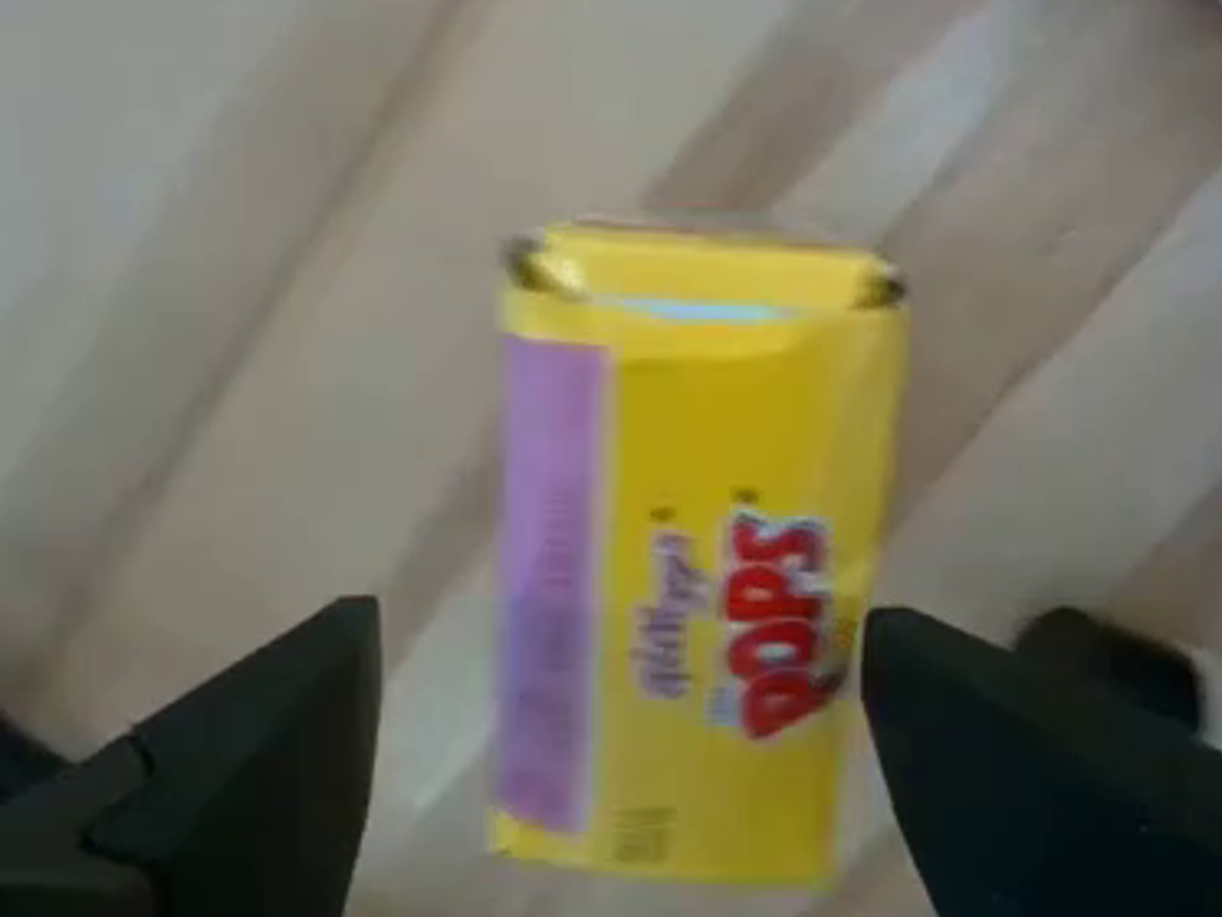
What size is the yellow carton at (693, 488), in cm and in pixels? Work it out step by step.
Actual span ≈ 7.0 cm
Opposite edges: (668, 875), (710, 235)
Apparent span = √((710 - 668)² + (875 - 235)²) = 641 px
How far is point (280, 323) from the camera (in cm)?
23.7
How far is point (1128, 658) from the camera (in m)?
0.215
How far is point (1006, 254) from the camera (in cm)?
21.6
